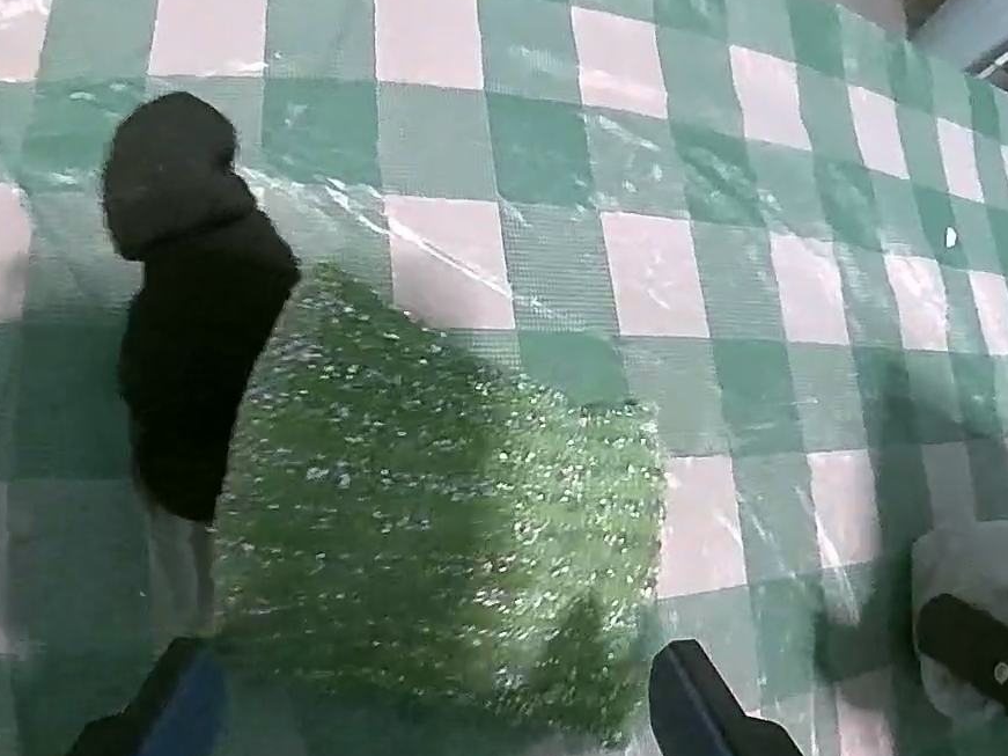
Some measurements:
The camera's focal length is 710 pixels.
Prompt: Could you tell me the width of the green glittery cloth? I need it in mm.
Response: Approx. 66mm.

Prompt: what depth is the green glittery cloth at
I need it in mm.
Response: Approx. 124mm.

